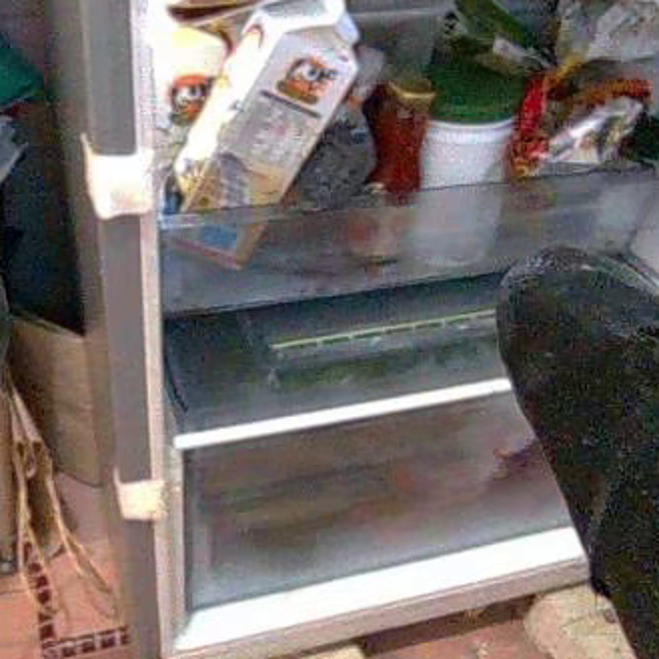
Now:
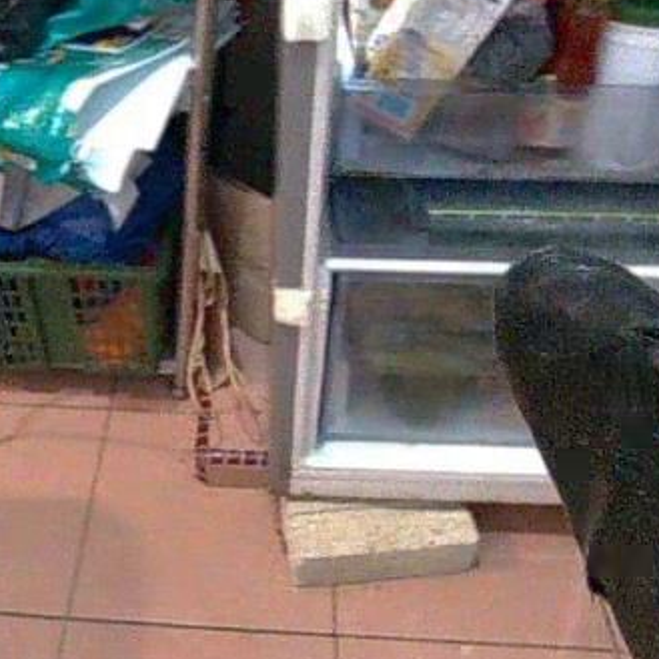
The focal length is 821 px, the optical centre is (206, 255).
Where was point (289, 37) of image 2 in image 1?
[103, 212]
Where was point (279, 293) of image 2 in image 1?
[125, 488]
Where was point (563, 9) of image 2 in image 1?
[382, 112]
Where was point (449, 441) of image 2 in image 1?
[325, 578]
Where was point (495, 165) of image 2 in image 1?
[332, 280]
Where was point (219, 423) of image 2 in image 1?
[62, 602]
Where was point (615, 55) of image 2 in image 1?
[439, 155]
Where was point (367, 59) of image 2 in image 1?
[180, 186]
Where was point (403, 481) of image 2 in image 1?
[284, 636]
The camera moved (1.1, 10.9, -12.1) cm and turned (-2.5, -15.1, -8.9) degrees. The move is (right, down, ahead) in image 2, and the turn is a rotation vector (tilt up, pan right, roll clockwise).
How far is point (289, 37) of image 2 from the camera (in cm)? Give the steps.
Match in image 1: (103, 212)
Lens distortion: small
Corrected for the turn = (103, 212) rotated by (2.5, 15.1, 8.9) degrees = (331, 177)
Disparity in y = 177 - 37 = 140 px
Pixels from centre = 177 - 255 = -78 px
Depth = (focal length × move down - pixels from centre × move ahead) / disparity = (821 × 10.9 - (-78) × (-12.1)) / 140 = (8948.9 - 943.8) / 140 = 8005.1 / 140 = 57.2 cm
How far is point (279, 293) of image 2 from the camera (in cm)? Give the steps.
Match in image 1: (125, 488)
Lens distortion: small
Corrected for the turn = (125, 488) rotated by (2.5, 15.1, 8.9) degrees = (309, 452)
Disparity in y = 452 - 293 = 159 px
Pixels from centre = 452 - 255 = 197 px
Depth = (focal length × move down - pixels from centre × move ahead) / disparity = (821 × 10.9 - 197 × (-12.1)) / 159 = (8948.9 - (-2383.7)) / 159 = 11332.6 / 159 = 71.3 cm
